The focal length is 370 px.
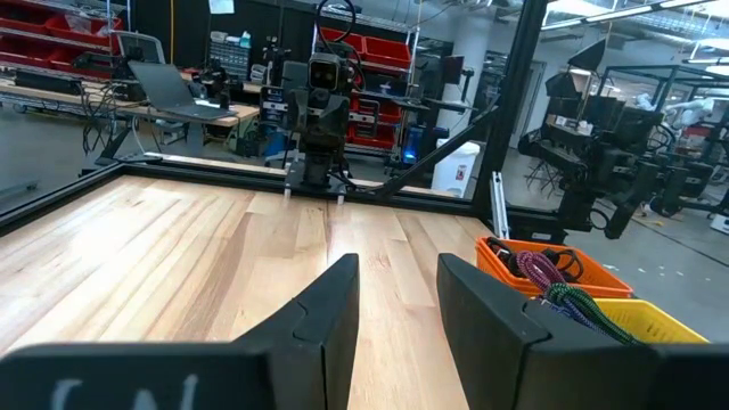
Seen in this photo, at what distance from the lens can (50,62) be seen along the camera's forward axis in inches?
169.89

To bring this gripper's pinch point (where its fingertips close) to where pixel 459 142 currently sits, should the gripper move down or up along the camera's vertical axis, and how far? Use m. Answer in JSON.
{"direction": "up", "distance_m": 0.152}

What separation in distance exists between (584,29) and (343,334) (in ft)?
16.713

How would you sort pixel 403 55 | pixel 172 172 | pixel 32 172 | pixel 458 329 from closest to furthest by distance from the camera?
pixel 458 329
pixel 172 172
pixel 32 172
pixel 403 55

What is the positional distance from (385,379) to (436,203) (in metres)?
0.529

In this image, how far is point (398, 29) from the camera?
4879mm

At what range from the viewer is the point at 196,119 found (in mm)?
1818

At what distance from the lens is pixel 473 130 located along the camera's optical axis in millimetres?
746

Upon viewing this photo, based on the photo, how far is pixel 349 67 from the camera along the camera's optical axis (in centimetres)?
59.6

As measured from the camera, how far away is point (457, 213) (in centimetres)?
81.3

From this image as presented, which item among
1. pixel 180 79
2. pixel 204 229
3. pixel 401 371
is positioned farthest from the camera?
pixel 180 79

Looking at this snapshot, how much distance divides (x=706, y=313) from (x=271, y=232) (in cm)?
277.2

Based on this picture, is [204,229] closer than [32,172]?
Yes

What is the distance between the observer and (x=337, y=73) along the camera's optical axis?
0.568 metres

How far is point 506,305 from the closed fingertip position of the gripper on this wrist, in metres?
0.041

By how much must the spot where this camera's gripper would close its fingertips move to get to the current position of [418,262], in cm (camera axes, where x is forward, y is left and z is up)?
(45.1, -6.7, -6.3)

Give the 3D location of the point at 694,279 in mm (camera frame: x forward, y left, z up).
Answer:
(2657, -2383, -521)

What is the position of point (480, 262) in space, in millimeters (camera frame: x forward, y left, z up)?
(484, -148, -71)

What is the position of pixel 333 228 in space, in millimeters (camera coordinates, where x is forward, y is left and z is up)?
(626, 58, -34)

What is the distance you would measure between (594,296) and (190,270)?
0.467 meters

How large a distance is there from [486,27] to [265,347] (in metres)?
5.592

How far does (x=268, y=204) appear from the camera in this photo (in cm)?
67.8

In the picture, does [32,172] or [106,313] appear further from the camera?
[32,172]

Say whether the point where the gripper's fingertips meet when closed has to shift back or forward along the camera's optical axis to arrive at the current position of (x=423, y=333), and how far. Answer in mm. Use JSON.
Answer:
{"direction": "forward", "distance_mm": 289}

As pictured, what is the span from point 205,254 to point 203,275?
0.050 m

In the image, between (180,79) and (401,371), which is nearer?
(401,371)

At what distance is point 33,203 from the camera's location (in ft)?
1.619
